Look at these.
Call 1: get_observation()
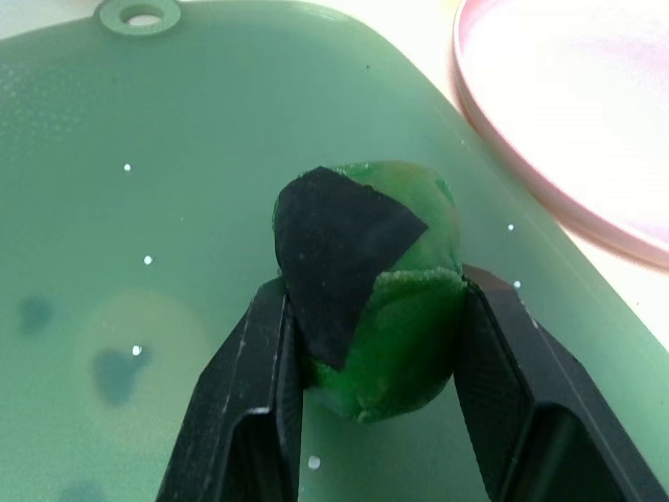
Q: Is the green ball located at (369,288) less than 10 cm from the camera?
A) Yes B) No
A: A
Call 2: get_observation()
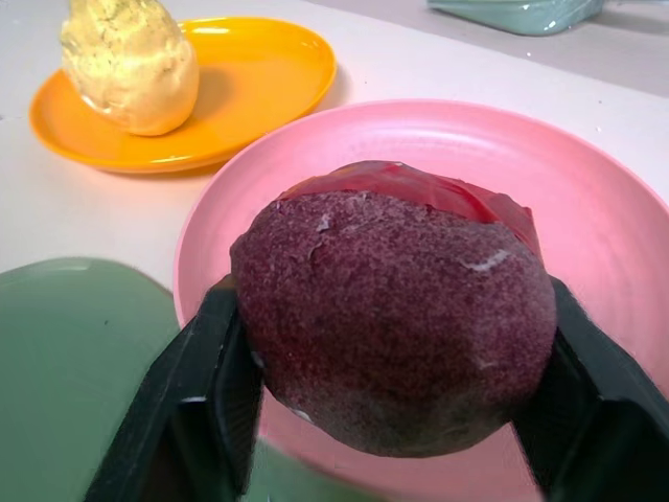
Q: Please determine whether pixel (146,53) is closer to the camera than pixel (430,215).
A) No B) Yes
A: A
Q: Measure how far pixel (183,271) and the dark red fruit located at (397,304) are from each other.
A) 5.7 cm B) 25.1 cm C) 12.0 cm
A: C
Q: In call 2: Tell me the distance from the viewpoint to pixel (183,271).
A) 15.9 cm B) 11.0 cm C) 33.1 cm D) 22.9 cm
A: A
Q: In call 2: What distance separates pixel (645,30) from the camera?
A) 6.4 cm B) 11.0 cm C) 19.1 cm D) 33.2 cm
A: D
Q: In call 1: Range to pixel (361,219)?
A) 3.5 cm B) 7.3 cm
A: B
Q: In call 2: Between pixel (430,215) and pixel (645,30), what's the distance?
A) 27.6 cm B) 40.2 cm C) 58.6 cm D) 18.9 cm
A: B
